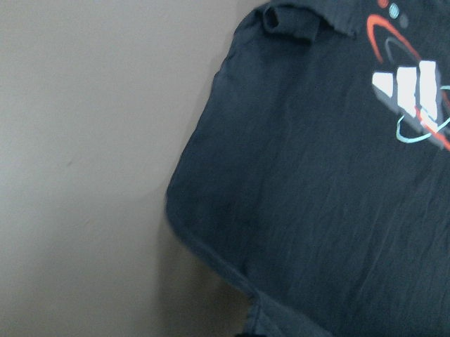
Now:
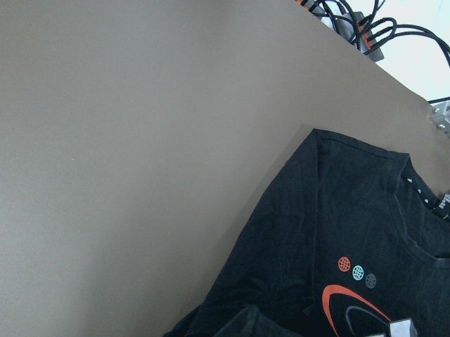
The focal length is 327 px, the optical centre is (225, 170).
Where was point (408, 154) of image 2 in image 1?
out of view
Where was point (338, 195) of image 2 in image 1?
out of view
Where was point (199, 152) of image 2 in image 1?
out of view
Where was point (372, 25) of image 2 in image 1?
out of view
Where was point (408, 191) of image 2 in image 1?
out of view
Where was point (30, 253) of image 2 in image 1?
out of view
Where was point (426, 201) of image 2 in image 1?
out of view
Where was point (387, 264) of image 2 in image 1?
[415, 11]
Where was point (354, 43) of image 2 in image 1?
out of view
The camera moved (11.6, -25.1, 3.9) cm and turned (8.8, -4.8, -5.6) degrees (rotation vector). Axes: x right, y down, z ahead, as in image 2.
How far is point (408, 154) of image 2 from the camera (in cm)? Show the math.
Same point in image 1: out of view, so can't triangulate
Depth ≈ 46.8 cm
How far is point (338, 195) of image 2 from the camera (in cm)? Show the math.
Same point in image 1: out of view, so can't triangulate
Depth ≈ 42.2 cm
